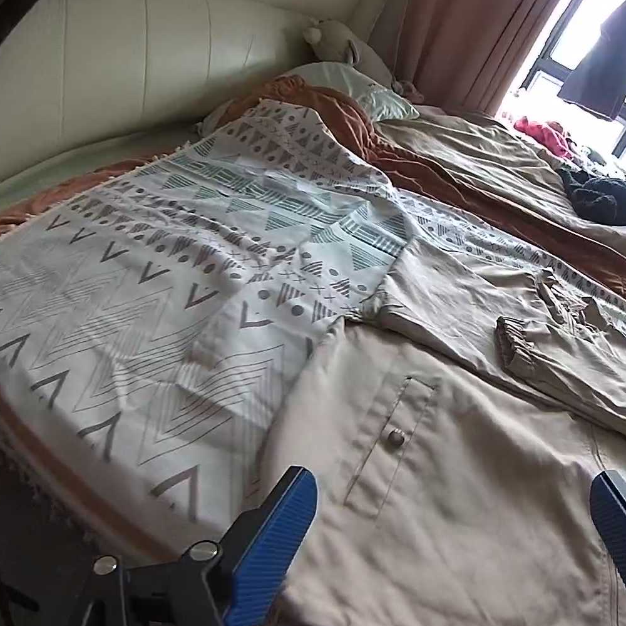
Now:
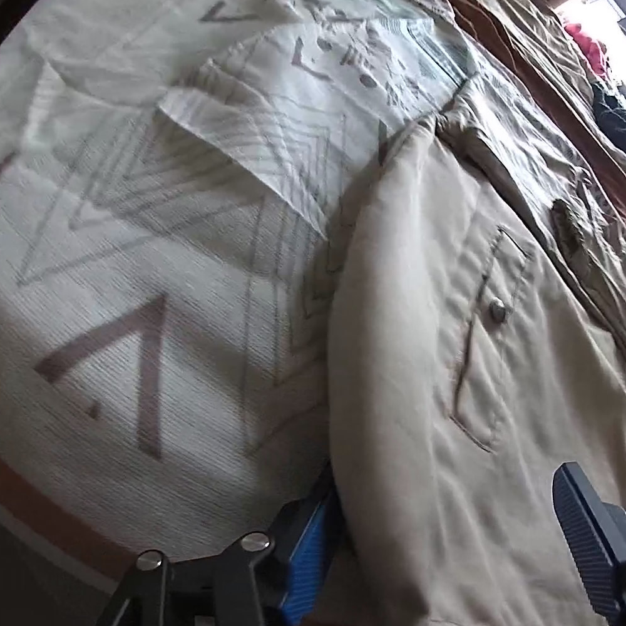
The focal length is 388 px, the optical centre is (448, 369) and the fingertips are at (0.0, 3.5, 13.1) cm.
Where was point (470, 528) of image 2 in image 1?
[346, 562]
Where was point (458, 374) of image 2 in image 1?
[352, 481]
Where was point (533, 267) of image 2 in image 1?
[439, 395]
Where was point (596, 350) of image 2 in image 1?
[521, 438]
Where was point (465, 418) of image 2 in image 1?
[353, 504]
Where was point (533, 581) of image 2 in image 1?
[415, 600]
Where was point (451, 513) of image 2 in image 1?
[329, 552]
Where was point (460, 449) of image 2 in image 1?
[346, 520]
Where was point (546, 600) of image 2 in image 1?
[431, 615]
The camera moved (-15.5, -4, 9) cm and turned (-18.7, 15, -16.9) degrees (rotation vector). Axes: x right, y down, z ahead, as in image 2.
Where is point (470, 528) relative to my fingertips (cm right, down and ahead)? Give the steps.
In image 1: (346, 562)
Lens distortion: too large to triangulate
Estimated depth ≈ 13.1 cm
Right of the camera ≈ 0.8 cm
Down from the camera ≈ 5.7 cm
From the fingertips = (right, down, depth) − fingertips = (0.8, 5.7, 13.1) − (0.0, 3.5, 13.1) = (0.8, 2.2, 0.0) cm
Would the fingertips close on that exact spot? no
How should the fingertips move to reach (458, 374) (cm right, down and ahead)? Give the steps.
In image 1: (352, 481)
Lens distortion: small
With the camera's turn undone = (352, 481) rotated by (18.7, -15, 16.9) degrees = (226, 306)
Disparity in x = 226 − 458 = -232 px
Pixels from centre = 226 − 448 = -222 px
Depth = (focal length × move right − pixels from centre × move ahead) ÷ disparity = (388 × (-15.5) − (-222) × 9) ÷ (-232) = (-6014 − (-1998)) ÷ (-232) = -4016 ÷ (-232) = 17.3 cm
Right of the camera = (x − centre x) × depth ÷ focal length = (458 − 448) × 17.3 ÷ 388 = 0.4 cm
Down from the camera = (y − centre y) × depth ÷ focal length = (374 − 369) × 17.3 ÷ 388 = 0.2 cm
From the fingertips = (right, down, depth) − fingertips = (0.4, 0.2, 17.3) − (0.0, 3.5, 13.1) = (0.4, -3.3, 4.2) cm
Would the fingertips close on that exact spot? no
